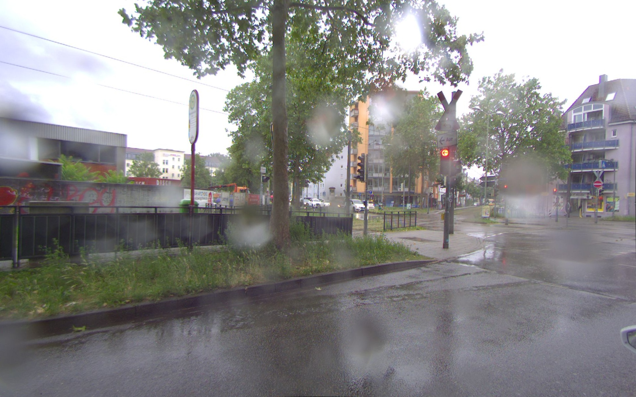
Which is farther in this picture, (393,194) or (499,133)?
(393,194)

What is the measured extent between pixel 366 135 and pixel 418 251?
197 ft

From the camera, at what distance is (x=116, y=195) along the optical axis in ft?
52.5

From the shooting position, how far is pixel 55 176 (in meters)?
14.0

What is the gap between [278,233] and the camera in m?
6.93

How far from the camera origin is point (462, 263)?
7683mm

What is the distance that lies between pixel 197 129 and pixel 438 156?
24.5 ft

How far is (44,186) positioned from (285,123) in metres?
12.4

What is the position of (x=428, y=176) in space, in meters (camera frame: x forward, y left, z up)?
(11.03, -3.67, 0.78)

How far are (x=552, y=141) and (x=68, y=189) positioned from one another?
4224 centimetres

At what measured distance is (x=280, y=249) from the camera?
6.79 metres

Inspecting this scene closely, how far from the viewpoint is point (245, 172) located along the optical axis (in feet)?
183

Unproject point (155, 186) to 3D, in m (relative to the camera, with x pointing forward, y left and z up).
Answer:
(17.89, 9.05, 0.78)

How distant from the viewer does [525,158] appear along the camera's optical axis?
33.0m

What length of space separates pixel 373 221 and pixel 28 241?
17.9 metres

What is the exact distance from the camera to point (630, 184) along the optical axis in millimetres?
41694

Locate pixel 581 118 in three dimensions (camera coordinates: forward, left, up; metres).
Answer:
(44.75, -35.84, 10.83)

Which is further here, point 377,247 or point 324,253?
point 377,247

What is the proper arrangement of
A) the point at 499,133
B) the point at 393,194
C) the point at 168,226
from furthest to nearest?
the point at 393,194 > the point at 499,133 > the point at 168,226

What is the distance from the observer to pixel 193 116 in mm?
7242

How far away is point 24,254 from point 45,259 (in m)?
0.33

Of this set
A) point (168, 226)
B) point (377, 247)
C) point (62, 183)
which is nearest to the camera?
point (168, 226)

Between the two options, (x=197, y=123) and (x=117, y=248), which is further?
(x=197, y=123)
